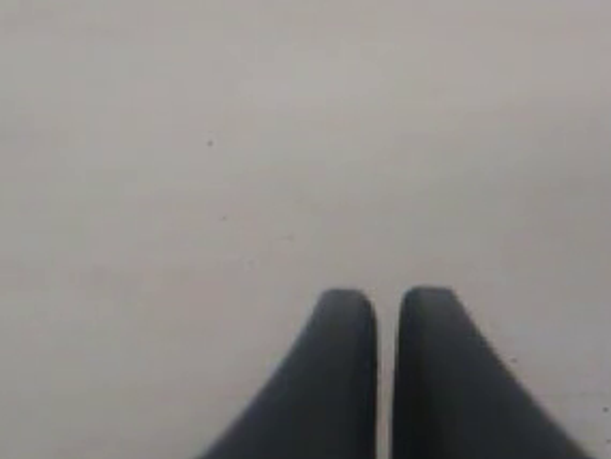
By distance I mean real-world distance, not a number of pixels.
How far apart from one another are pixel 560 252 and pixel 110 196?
0.207 m

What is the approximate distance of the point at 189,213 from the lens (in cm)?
48.7

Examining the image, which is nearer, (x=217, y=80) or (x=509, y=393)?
(x=509, y=393)

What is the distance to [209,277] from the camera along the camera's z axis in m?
0.452

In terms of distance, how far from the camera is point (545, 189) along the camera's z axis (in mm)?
505

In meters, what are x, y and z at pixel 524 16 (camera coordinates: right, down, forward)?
(0.142, -0.138, 0.668)

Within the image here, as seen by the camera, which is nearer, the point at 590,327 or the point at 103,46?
the point at 590,327

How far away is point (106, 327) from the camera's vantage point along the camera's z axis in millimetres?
428

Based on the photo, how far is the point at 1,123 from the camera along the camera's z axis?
1.812 ft

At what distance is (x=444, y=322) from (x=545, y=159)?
43.3 centimetres

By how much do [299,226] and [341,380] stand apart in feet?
1.270

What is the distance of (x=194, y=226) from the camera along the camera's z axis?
48.0 centimetres

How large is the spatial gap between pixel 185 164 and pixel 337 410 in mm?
439

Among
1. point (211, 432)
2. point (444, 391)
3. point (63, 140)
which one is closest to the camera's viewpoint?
point (444, 391)

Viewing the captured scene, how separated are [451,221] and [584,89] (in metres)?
0.159

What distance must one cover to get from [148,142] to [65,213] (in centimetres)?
6.8

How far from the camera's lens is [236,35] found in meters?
0.639

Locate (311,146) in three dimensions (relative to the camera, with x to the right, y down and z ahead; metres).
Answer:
(0.003, -0.042, 0.534)

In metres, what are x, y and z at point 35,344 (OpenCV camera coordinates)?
(-0.102, 0.043, 0.421)

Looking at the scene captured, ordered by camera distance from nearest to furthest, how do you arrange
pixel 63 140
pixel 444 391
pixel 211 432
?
pixel 444 391 < pixel 211 432 < pixel 63 140

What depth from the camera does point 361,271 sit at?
1.488ft

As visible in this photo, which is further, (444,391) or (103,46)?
(103,46)

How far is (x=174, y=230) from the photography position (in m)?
0.477
